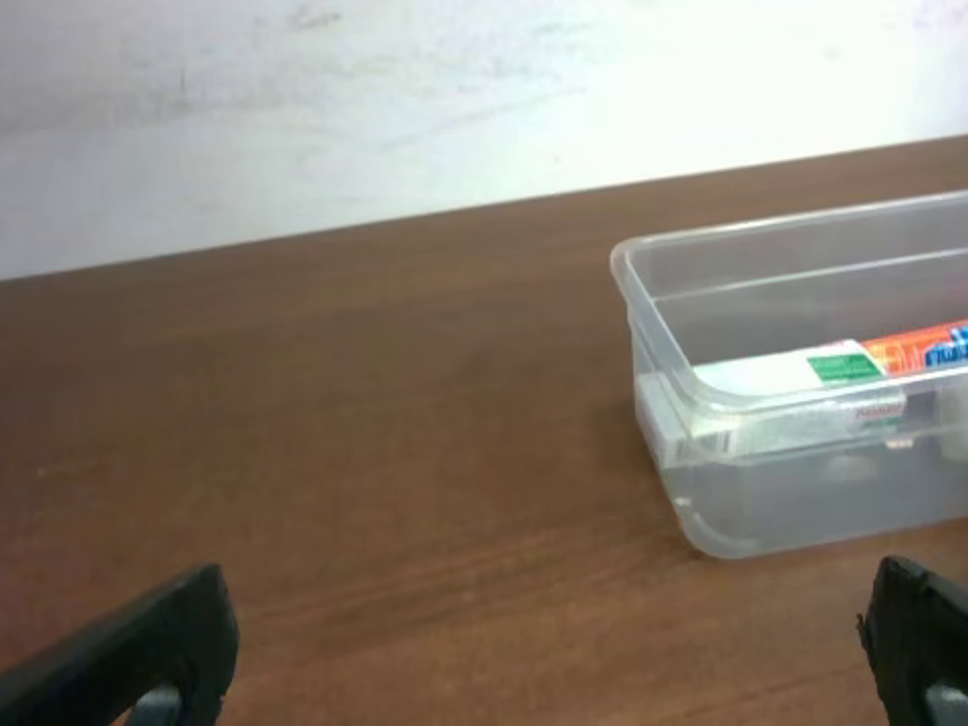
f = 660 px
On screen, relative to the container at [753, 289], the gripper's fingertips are lower.
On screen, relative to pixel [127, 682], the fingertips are higher.
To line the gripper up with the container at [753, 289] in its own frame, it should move 10 centimetres to the right and 4 centimetres down.
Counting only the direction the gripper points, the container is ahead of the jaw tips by 24 centimetres.
